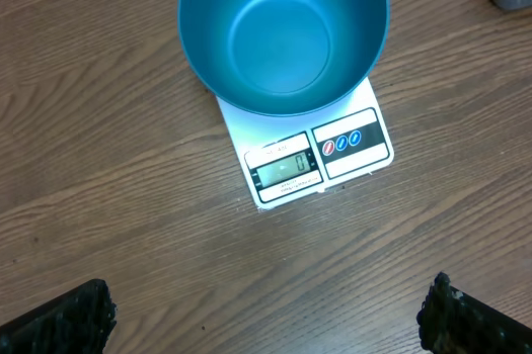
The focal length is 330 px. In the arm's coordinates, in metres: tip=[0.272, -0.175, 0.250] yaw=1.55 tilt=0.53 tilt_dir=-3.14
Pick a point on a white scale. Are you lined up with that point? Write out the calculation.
White scale: at (318, 158)
Going straight down, the gripper lands at: (274, 231)
Offset right in the image ≈ 0.043 m
Offset up in the image ≈ 0.077 m
Image right, in the arm's axes = (cos(yaw), sin(yaw)) = (cos(1.55), sin(1.55)) = (0.021, 1.000)
Image up, in the arm's axes = (-sin(yaw), cos(yaw)) = (-1.000, 0.021)
Move = offset right * image right + offset up * image up = 0.043 * (0.021, 1.000) + 0.077 * (-1.000, 0.021) = (-0.076, 0.045) m
Target = tip + move = (0.272, -0.175) + (-0.076, 0.045) = (0.196, -0.130) m
Distance to move = sqrt((-0.076)^2 + 0.045^2) = 0.088 m
Lined up (within 0.02 m)? 0.088 >= 0.02, so no
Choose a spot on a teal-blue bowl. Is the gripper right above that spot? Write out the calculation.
Teal-blue bowl: at (283, 46)
Going straight down, the gripper lands at: (274, 231)
Offset right in the image ≈ 0.005 m
Offset up in the image ≈ 0.188 m
Image right, in the arm's axes = (cos(yaw), sin(yaw)) = (cos(1.55), sin(1.55)) = (0.021, 1.000)
Image up, in the arm's axes = (-sin(yaw), cos(yaw)) = (-1.000, 0.021)
Move = offset right * image right + offset up * image up = 0.005 * (0.021, 1.000) + 0.188 * (-1.000, 0.021) = (-0.188, 0.009) m
Target = tip + move = (0.272, -0.175) + (-0.188, 0.009) = (0.084, -0.166) m
Distance to move = sqrt((-0.188)^2 + 0.009^2) = 0.188 m
Lined up (within 0.02 m)? 0.188 >= 0.02, so no
